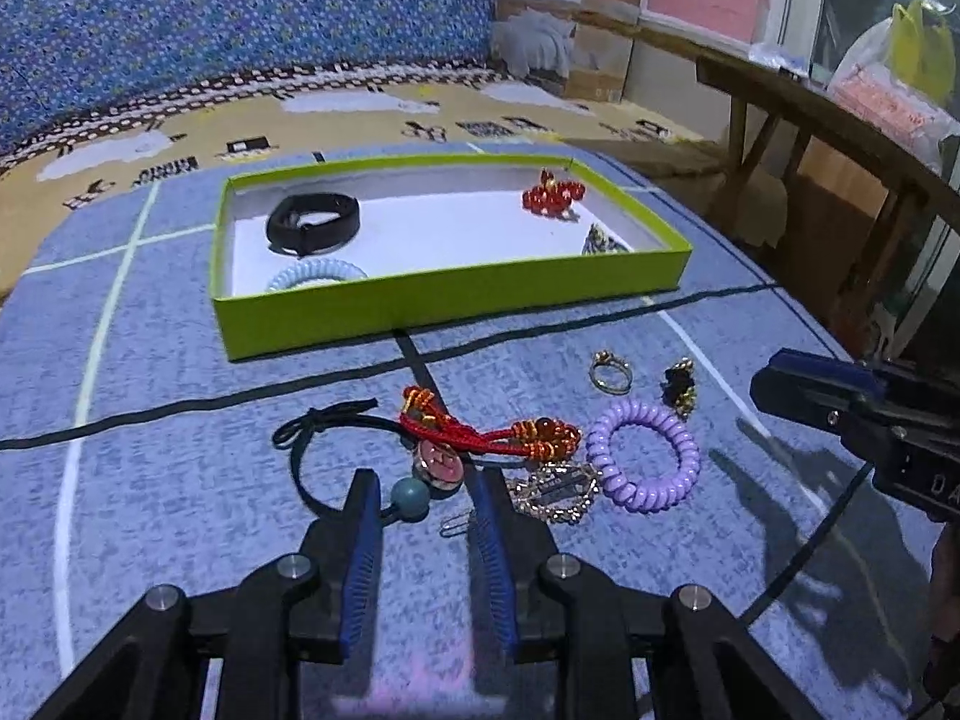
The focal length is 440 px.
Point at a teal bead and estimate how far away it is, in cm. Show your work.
Pixel: (409, 494)
Opposite edges: (401, 478), (421, 518)
Size in pixels = √((421 − 401)² + (518 − 478)²) = 45 px
Actual size ≈ 1.5 cm
Depth = focal length × actual size / size in pixels = 440 × 1.5 / 45 = 14.7 cm
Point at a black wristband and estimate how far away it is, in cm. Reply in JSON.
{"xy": [293, 236], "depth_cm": 23.9}
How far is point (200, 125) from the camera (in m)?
0.712
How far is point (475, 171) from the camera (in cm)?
32.0
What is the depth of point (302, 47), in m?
1.047
